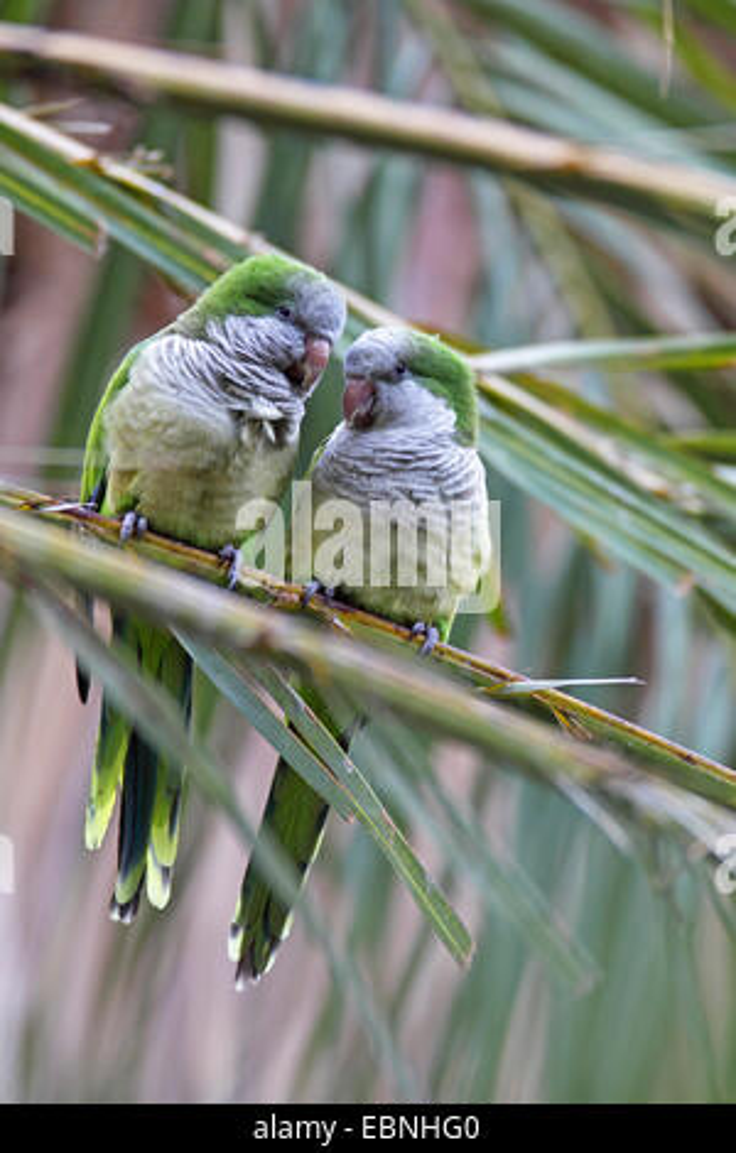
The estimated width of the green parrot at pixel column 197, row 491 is 3 in.
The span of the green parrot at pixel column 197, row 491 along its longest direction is 11 in.
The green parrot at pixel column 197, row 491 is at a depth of 35 in.
